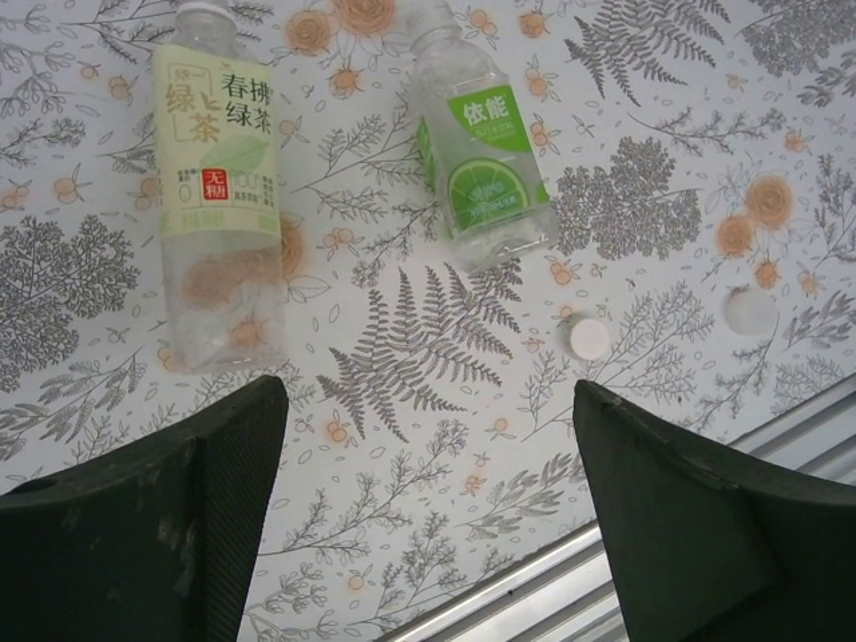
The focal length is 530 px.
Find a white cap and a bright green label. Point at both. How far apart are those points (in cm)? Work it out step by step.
White cap: at (590, 335), depth ≈ 35.1 cm
Bright green label: at (488, 114), depth ≈ 29.6 cm
Offset in the image plane ≈ 14.7 cm
Depth offset = 35.1 − 29.6 = 5.5 cm
Total distance = √(offset in the image plane² + depth offset²) = √(14.7² + 5.5²) = 15.7 cm
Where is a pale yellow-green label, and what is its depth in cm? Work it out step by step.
Location: (216, 150)
Edges: (155, 143), (271, 138)
Size in the image = √((271 − 155)² + (143 − 138)²) = 116 px
True size ≈ 5.9 cm
Depth = focal length × true size / size in the image = 530 × 5.9 / 116 = 27.0 cm
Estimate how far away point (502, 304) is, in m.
0.353
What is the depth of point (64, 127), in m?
0.308
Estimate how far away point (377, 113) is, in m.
0.341
